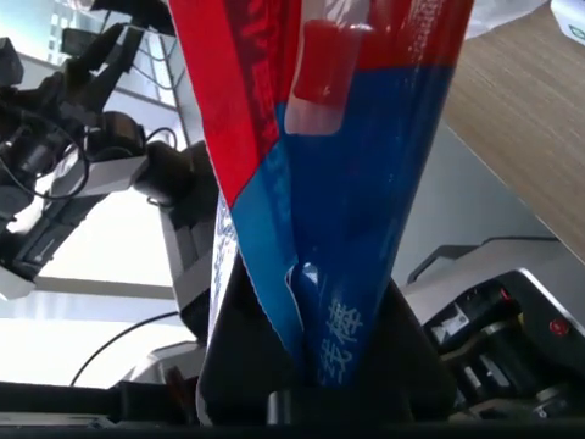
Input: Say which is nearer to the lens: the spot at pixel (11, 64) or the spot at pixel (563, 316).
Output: The spot at pixel (11, 64)
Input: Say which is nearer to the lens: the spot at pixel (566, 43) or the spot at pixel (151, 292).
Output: The spot at pixel (566, 43)
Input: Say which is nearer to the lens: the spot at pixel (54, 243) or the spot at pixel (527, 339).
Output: The spot at pixel (54, 243)
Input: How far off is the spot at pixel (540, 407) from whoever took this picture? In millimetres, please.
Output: 843 mm
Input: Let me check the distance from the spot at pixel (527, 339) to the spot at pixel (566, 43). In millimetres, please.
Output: 716 mm
